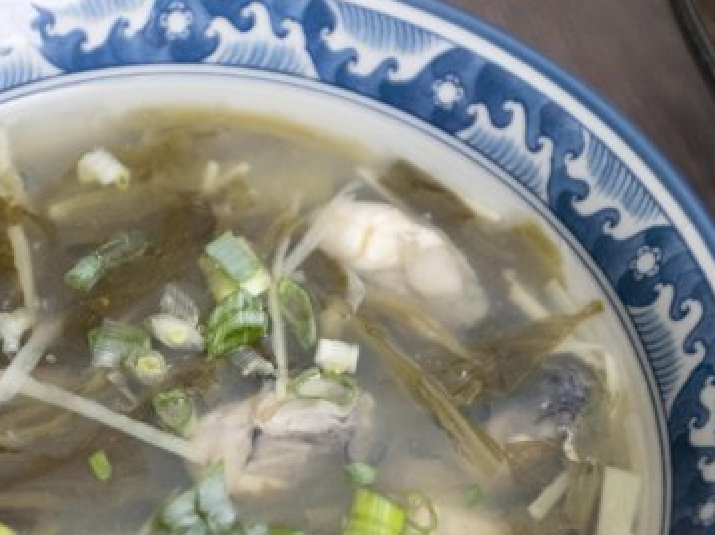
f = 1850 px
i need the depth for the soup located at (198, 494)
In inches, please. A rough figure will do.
Depth: 13 in.
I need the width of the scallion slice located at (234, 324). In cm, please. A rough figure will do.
1 cm, roughly.
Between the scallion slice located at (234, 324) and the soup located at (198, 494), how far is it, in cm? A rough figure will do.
approx 4 cm
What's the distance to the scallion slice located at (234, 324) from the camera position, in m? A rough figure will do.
It's roughly 0.35 m from the lens.
